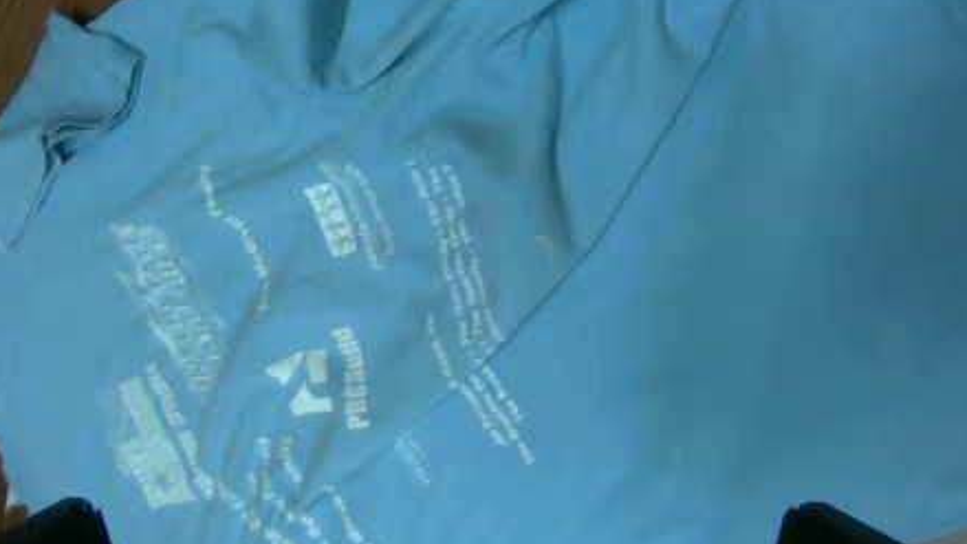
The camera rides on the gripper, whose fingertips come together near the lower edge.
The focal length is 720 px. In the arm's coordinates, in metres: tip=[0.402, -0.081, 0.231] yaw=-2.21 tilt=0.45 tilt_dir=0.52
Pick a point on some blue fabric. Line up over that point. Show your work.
Blue fabric: at (551, 225)
Going straight down, the gripper lands at: (669, 232)
Offset right in the picture ≈ -0.052 m
Offset up in the picture ≈ -0.002 m
Picture right, in the arm's axes = (cos(yaw), sin(yaw)) = (cos(-2.21), sin(-2.21)) = (-0.597, -0.803)
Picture up, in the arm's axes = (-sin(yaw), cos(yaw)) = (0.803, -0.597)
Move = offset right · picture right + offset up · picture up = -0.052 · (-0.597, -0.803) + (-0.002) · (0.803, -0.597) = (0.029, 0.043) m
New position = tip + move = (0.402, -0.081) + (0.029, 0.043) = (0.431, -0.038) m
Length of the move = √(0.029² + 0.043²) = 0.052 m
Lined up already (within 0.02 m)? 0.052 ≥ 0.02, so no
